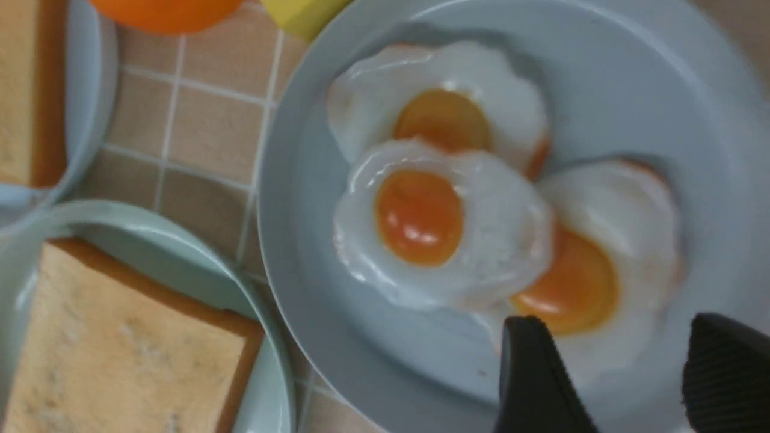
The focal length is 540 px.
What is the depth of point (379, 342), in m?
0.23
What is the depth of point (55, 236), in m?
0.27
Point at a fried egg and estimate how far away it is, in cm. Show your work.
Pixel: (445, 218)
Edge pixels: (336, 208), (551, 250)
Span in pixels = √((551 - 336)² + (250 - 208)²) = 219 px
Physical span ≈ 8.7 cm
Depth = focal length · physical span / span in pixels = 540 · 8.7 / 219 = 21.5 cm
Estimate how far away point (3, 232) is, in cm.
26.6
